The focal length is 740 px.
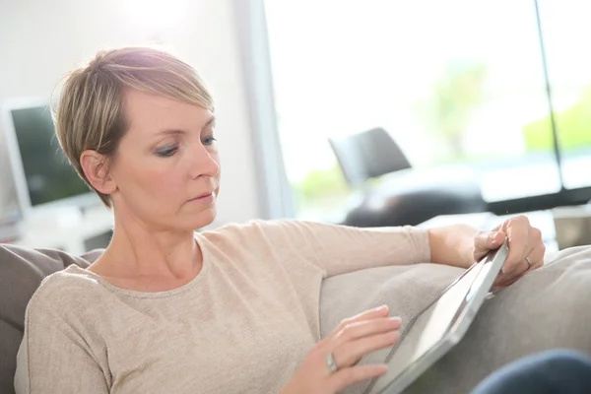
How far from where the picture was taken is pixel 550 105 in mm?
3535

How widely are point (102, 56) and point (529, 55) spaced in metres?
2.73

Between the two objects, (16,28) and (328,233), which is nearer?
(328,233)

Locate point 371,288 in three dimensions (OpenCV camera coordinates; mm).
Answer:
(136, 162, 1311)

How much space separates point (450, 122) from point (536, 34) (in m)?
0.61

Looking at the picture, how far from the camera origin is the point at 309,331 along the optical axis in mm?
1278

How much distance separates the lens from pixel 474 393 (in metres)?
0.68

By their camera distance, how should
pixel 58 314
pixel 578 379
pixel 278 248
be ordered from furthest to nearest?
pixel 278 248
pixel 58 314
pixel 578 379

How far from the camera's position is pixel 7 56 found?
4.05 m

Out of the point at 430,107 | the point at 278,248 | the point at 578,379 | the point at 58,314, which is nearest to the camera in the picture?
the point at 578,379

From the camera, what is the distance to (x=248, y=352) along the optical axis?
1186mm

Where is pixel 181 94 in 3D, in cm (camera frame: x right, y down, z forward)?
(-19, -17, 123)

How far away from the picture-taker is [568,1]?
11.2 feet

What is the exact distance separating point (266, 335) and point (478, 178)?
2.77 meters

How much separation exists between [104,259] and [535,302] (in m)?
0.72

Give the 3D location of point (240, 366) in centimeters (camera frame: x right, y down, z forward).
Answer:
(-9, 27, 117)

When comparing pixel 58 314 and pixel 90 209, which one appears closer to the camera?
pixel 58 314

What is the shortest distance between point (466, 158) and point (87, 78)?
2.87m

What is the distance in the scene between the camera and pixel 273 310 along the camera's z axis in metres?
1.29

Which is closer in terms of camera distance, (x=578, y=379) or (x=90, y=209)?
(x=578, y=379)

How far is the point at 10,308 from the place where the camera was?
1.23m

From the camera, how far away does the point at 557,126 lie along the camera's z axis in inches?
140

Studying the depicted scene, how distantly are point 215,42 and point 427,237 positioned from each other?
2829mm
